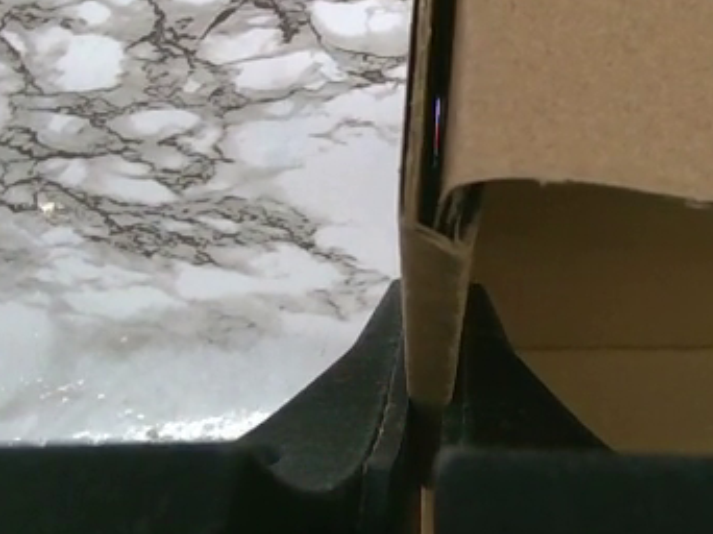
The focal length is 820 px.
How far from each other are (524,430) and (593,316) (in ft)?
0.43

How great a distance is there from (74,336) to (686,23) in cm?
21.1

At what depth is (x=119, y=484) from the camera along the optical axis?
35mm

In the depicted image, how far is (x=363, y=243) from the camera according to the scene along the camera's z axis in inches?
9.94

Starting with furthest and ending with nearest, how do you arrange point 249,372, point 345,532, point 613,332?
point 249,372, point 613,332, point 345,532

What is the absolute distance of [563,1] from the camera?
0.241 feet

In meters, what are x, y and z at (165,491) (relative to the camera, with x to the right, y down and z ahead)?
(-0.007, 0.009, 0.035)

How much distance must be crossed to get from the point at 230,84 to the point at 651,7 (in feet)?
0.69

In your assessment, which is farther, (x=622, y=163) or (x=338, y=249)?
(x=338, y=249)

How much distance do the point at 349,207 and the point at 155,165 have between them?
61mm

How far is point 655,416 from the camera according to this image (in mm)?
230

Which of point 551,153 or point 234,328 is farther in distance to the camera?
point 234,328

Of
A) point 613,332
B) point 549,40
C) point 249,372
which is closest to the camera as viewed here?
point 549,40

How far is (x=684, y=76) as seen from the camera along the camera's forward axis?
0.07 m

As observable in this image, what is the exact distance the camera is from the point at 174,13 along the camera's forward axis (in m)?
0.27

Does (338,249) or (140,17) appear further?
(140,17)

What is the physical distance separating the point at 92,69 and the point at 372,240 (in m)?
0.10

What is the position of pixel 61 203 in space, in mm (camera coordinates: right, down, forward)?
(-87, -20, 257)

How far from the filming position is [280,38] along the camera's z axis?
272 mm

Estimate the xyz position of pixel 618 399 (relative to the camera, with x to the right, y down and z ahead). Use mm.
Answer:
(76, 38, 232)

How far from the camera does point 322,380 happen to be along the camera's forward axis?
0.330ft

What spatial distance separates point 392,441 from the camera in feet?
0.26

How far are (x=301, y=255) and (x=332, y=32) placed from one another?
0.255 ft
